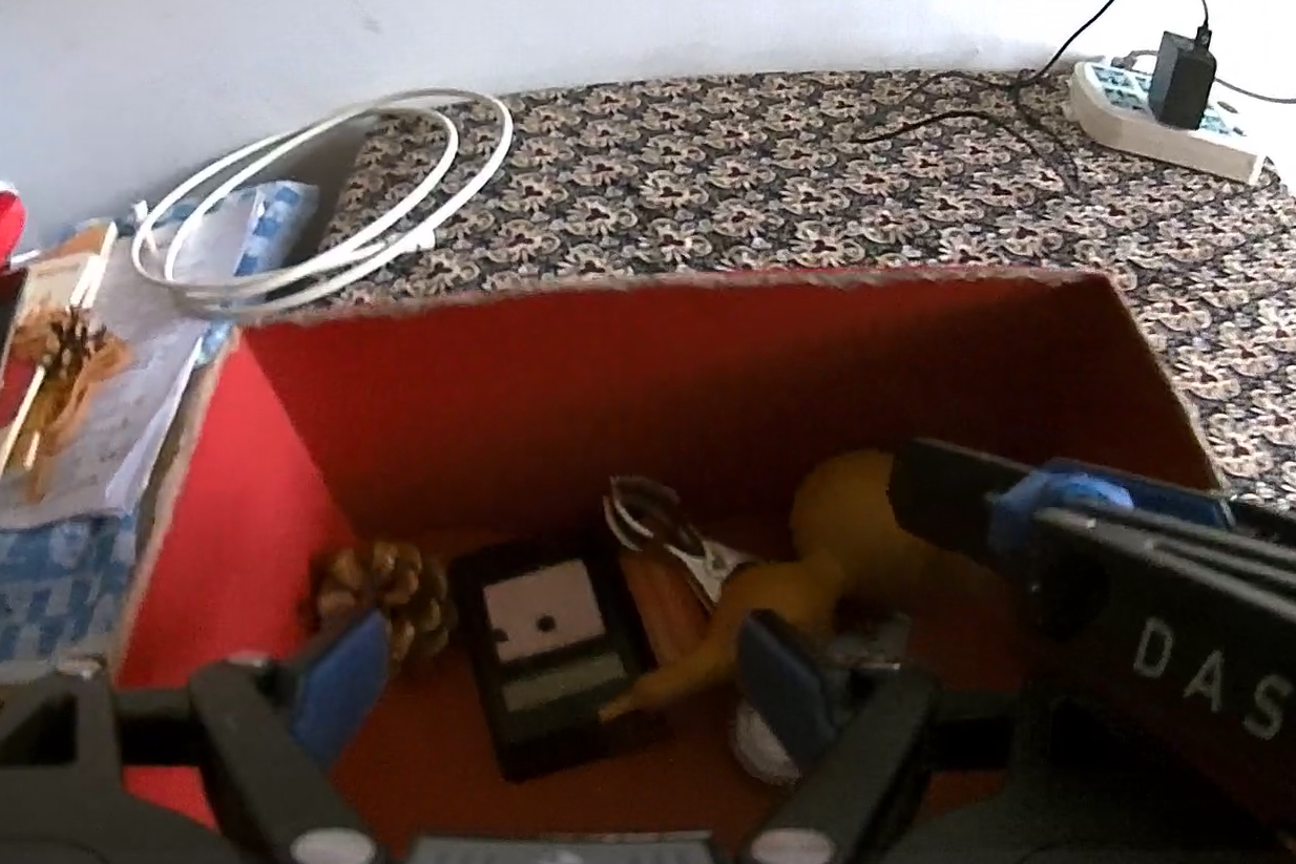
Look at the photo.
**Question:** Which is nearer the left edge of the frame, the power strip or the black meter?
**Answer:** the black meter

**Question:** From the camera's viewpoint, would 'go left of the power strip' be a good hint for finding the metal clip?
**Answer:** yes

**Question:** First claim: the metal clip is not nearer the camera than the power strip. Second claim: the power strip is not nearer the camera than the metal clip. Which is accurate, the first claim or the second claim?
**Answer:** the second claim

**Question:** If you pan a magnifier upward starting at the photo's bottom edge, which of the power strip or the metal clip does it pass over first?
**Answer:** the metal clip

**Question:** If the items were listed from top to bottom as they appear in the image, would the yellow gourd come after the power strip?
**Answer:** yes

**Question:** If a detector's box slid from the yellow gourd onto the black meter by mistake, did it slide right or left?
**Answer:** left

